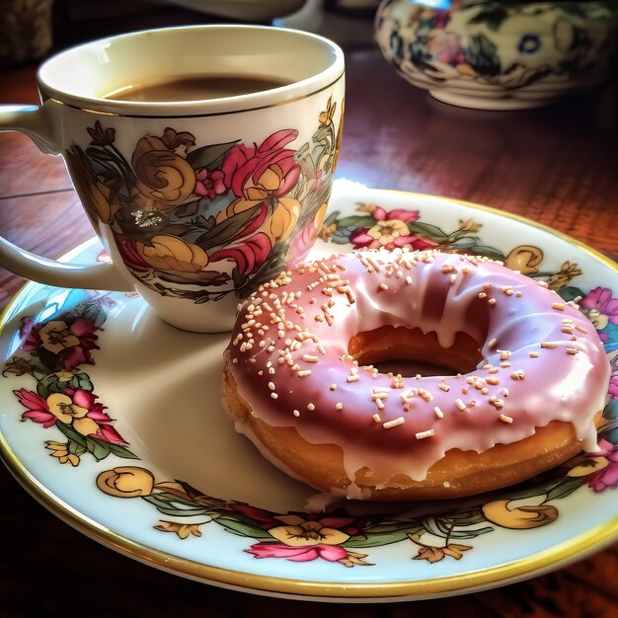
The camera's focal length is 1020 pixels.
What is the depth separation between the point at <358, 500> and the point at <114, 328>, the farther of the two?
0.069 metres
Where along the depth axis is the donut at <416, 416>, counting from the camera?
0.235 metres
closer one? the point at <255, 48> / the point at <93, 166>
the point at <93, 166>
